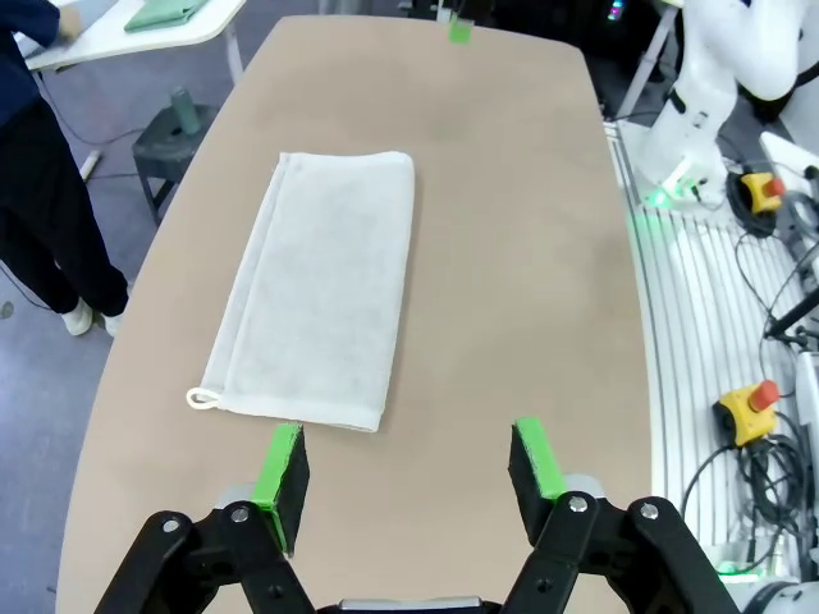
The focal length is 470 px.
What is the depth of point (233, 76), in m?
1.132
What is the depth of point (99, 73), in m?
2.101
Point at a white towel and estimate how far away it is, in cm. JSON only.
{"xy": [319, 299], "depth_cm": 48.9}
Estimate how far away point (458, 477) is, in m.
0.415
